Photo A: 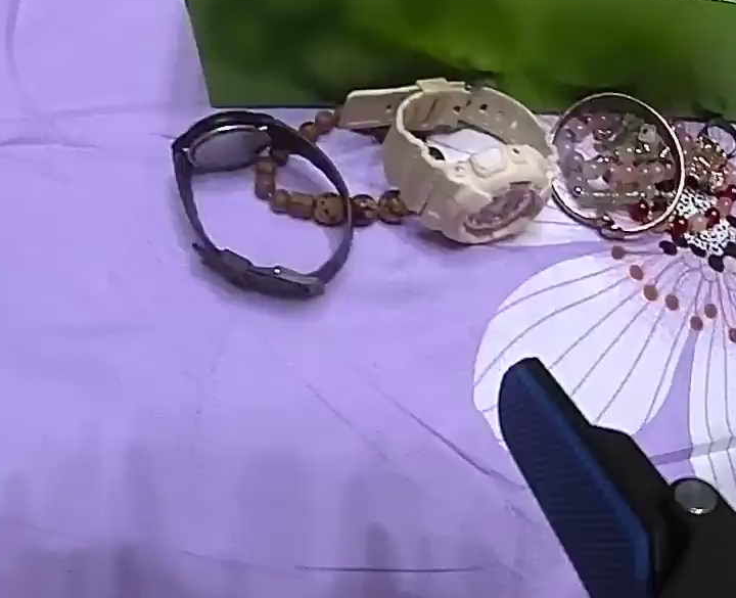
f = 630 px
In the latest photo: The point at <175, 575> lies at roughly one hundred eighty-one millimetres from the camera.
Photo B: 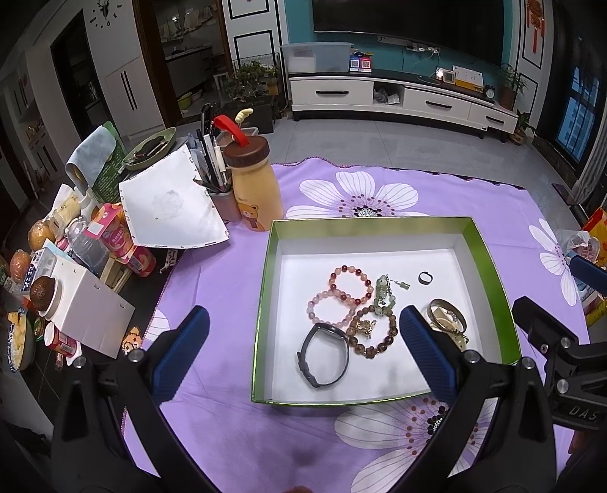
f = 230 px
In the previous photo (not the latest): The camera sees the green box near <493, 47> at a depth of two hundred nineteen millimetres.
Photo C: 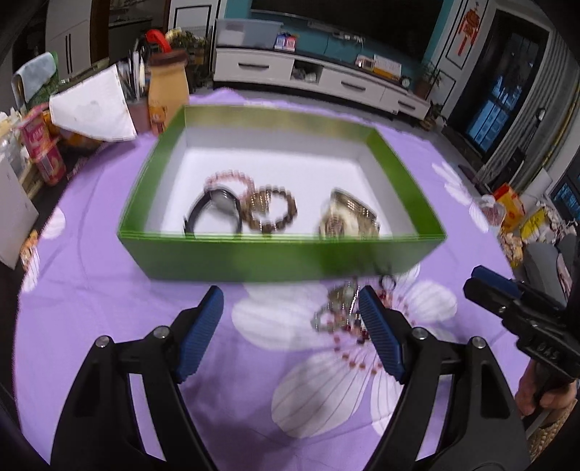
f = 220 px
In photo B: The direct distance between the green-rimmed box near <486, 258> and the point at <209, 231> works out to three hundred eighty-nine millimetres.
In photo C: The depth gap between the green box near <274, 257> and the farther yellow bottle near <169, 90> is ninety millimetres.
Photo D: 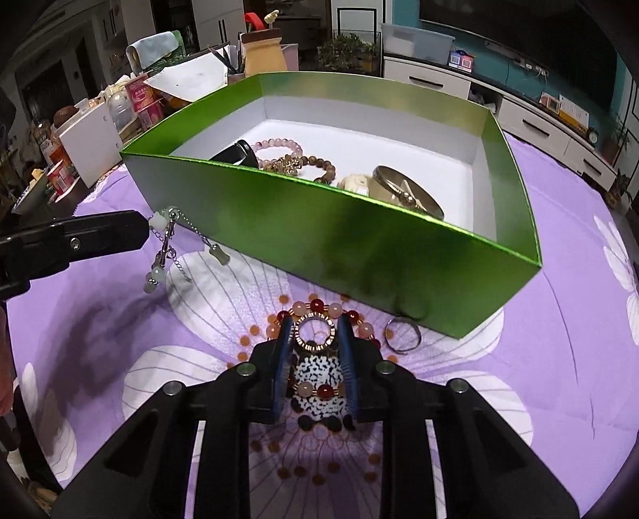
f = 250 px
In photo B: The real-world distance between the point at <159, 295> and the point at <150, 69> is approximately two thousand four hundred seventy-seven millimetres.
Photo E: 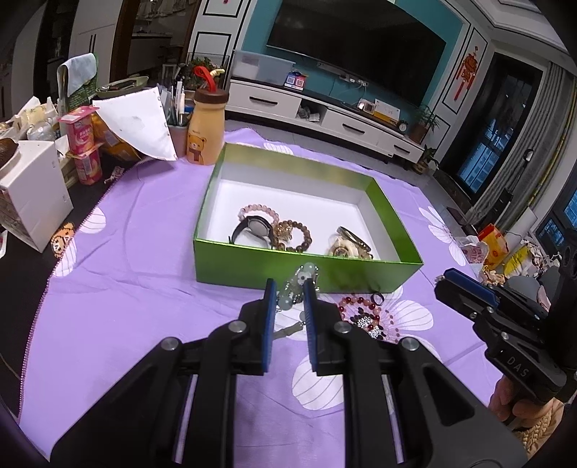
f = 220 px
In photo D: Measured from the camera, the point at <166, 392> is sixty-one millimetres away.
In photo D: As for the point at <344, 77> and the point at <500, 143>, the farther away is the point at <344, 77>.
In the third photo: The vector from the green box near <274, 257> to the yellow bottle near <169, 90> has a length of two hundred ninety-three millimetres.
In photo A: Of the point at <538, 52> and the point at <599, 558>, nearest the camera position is the point at <599, 558>.
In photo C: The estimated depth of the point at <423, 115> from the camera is one thousand seven hundred ninety-three millimetres.
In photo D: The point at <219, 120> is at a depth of two hundred twenty-nine millimetres.
